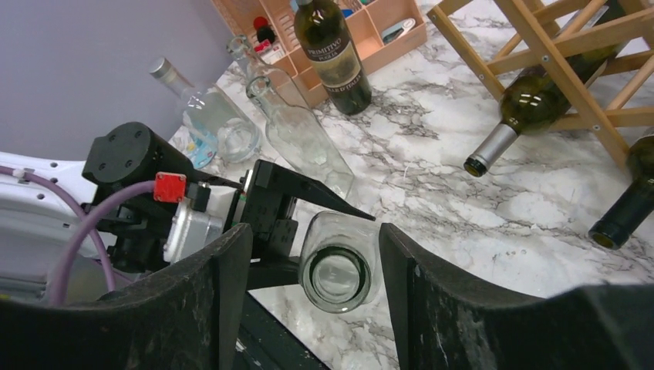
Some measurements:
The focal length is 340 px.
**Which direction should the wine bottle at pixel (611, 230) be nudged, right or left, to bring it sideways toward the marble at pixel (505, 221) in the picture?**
Left

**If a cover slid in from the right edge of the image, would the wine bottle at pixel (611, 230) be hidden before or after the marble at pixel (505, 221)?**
Before

